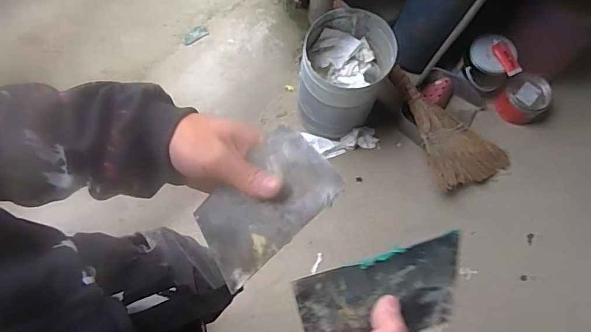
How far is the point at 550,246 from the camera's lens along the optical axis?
1470mm

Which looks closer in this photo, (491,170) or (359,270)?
(359,270)

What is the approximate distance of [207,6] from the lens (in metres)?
1.706

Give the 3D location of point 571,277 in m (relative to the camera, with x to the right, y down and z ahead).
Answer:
(0.869, 0.358, 1.409)

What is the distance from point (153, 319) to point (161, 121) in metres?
0.210

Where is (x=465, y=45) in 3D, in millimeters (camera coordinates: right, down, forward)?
(609, -428, 1660)

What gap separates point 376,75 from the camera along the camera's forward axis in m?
1.451

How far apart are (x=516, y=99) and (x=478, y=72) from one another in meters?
0.162

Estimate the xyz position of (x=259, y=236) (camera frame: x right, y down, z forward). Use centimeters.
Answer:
(-2.9, 5.6, 33.6)

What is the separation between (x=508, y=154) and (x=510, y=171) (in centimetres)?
6.0

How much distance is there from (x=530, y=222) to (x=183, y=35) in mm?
1407

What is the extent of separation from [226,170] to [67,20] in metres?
1.704

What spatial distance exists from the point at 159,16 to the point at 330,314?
167.2cm

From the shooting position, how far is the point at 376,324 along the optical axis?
291 millimetres

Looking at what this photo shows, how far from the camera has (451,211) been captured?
149.3 centimetres

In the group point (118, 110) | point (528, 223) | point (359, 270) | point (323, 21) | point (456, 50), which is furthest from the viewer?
point (456, 50)

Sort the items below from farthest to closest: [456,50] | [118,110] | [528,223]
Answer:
[456,50], [528,223], [118,110]

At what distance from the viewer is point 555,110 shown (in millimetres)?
1619

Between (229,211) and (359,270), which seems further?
(229,211)

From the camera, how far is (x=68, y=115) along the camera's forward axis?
1.147ft

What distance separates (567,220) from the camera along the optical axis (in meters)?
1.506

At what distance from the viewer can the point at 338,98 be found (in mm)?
1296

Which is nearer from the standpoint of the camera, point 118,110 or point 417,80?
point 118,110
